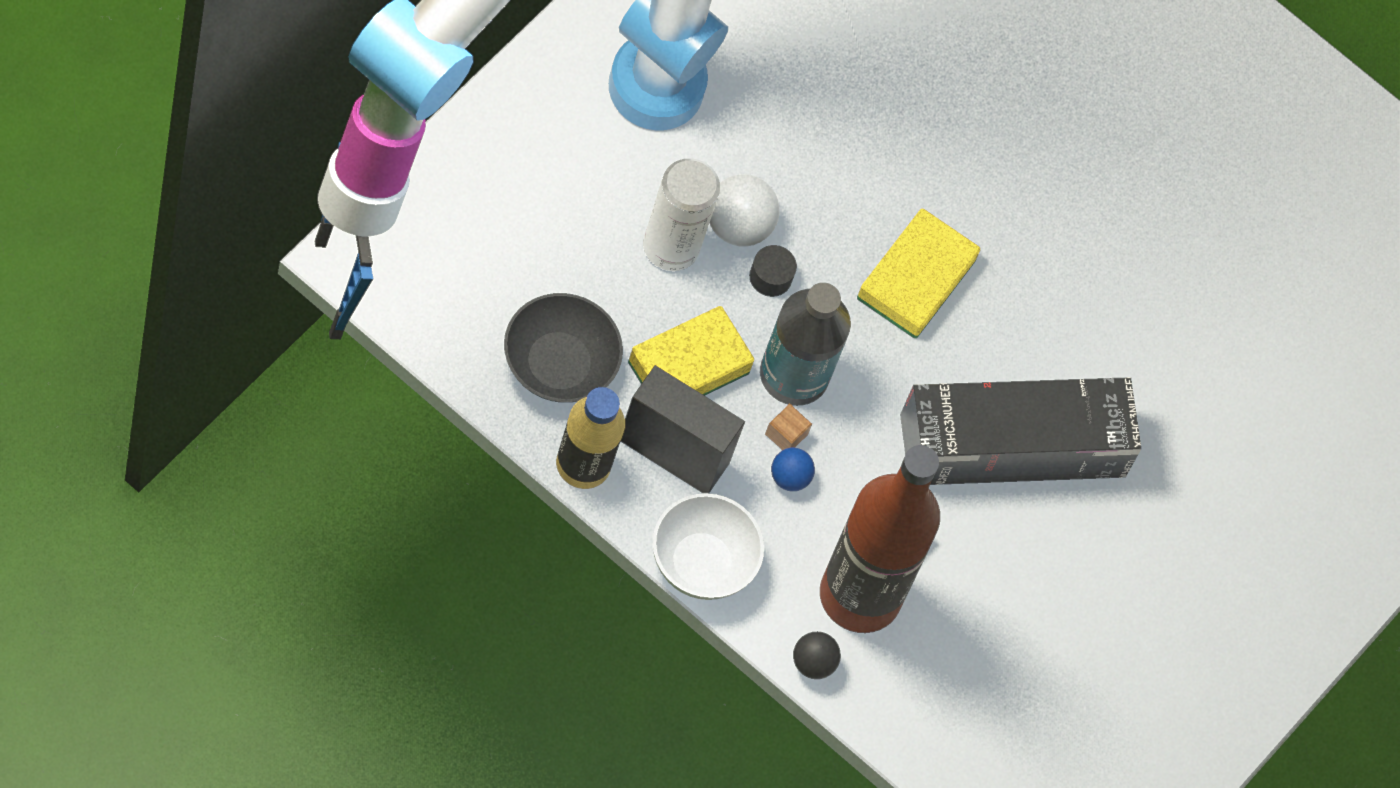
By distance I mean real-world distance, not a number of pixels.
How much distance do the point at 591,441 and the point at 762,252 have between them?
0.963ft

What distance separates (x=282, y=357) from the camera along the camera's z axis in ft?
18.735

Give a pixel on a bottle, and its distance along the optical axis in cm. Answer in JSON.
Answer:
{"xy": [883, 545], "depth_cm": 473.0}

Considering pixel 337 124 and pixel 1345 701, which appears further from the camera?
pixel 1345 701

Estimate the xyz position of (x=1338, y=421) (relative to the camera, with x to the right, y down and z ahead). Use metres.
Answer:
(0.591, 0.025, 5.059)

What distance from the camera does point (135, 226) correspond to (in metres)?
5.748

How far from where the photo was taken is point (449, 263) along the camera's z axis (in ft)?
16.380

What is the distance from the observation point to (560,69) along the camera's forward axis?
16.704ft

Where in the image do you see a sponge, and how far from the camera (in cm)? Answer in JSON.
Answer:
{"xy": [696, 353], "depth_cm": 495.6}

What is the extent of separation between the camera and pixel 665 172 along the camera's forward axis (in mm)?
4915

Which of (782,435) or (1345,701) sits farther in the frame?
(1345,701)

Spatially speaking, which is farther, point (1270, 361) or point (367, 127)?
point (1270, 361)

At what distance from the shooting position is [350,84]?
5.211 m

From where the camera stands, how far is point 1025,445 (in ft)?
16.162

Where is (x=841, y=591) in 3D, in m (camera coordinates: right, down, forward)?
(0.125, 0.175, 4.847)

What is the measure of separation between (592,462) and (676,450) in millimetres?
81

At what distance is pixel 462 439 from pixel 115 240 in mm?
422

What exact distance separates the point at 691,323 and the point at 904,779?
463 millimetres

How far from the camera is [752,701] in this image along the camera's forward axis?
5629 millimetres
